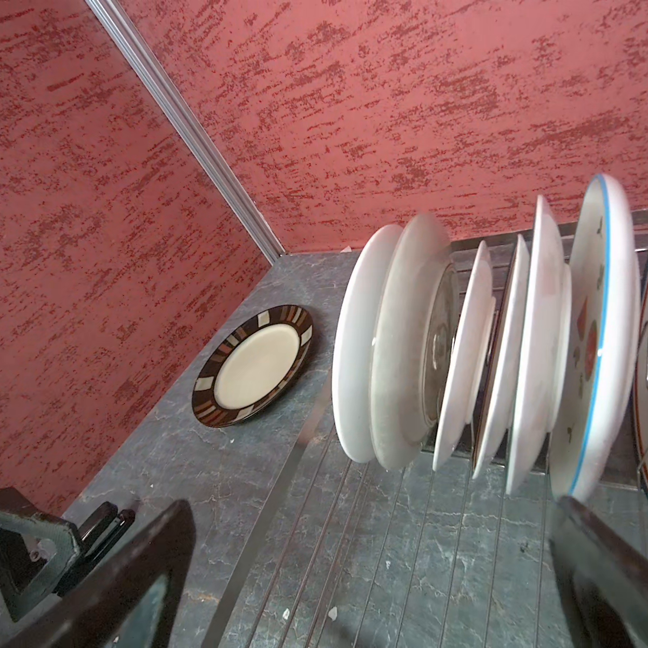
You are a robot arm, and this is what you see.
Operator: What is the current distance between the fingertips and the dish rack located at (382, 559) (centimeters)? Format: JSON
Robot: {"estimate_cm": 27.7}
